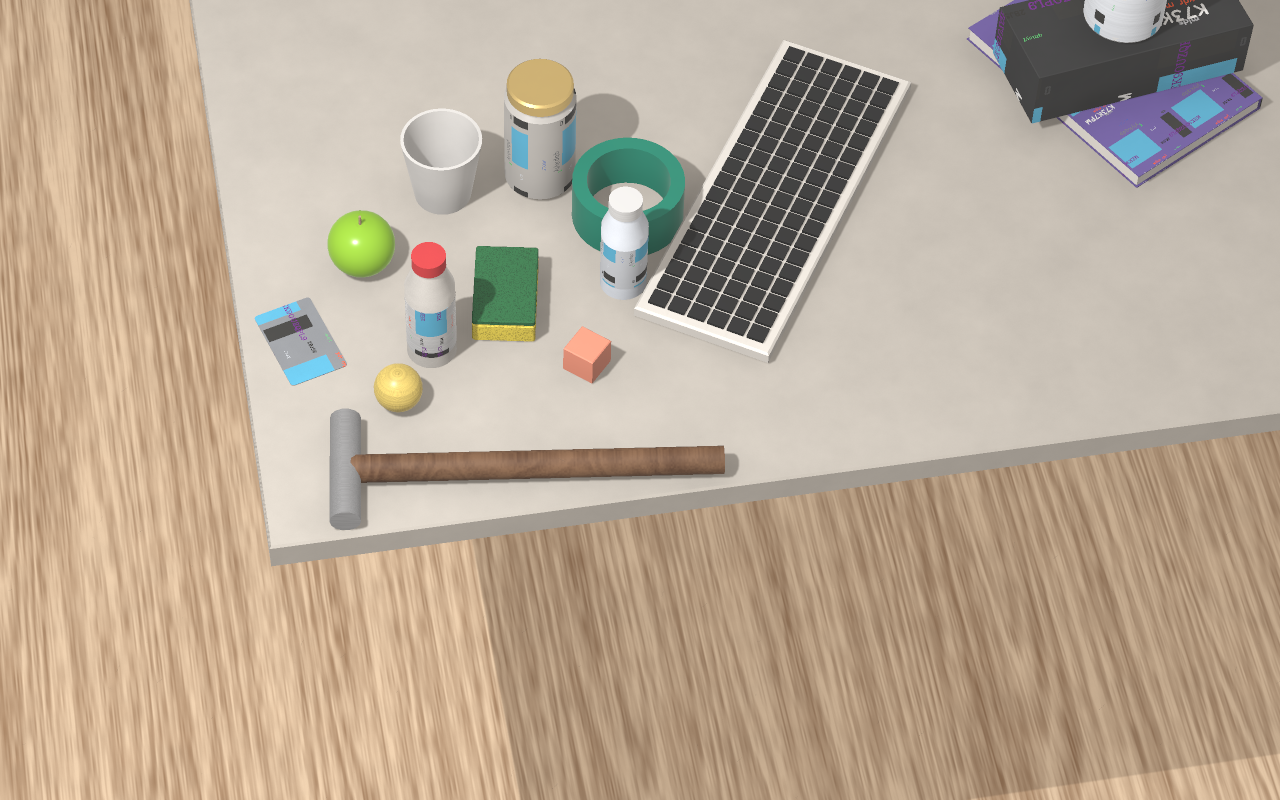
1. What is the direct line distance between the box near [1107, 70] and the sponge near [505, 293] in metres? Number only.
0.60
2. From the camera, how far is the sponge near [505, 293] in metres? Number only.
3.15
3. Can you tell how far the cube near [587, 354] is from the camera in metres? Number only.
3.11
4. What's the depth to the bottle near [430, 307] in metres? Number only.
3.07
